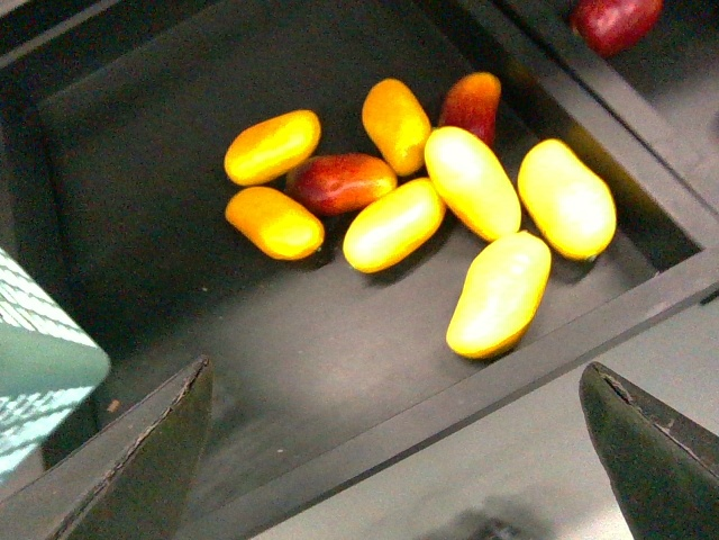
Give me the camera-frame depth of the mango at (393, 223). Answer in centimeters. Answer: From the lens, the mango at (393, 223) is about 39.8 cm away.
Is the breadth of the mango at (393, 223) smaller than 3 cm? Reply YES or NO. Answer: NO.
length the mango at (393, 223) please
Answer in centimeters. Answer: The object referred to as the mango at (393, 223) is roughly 10.1 cm long.
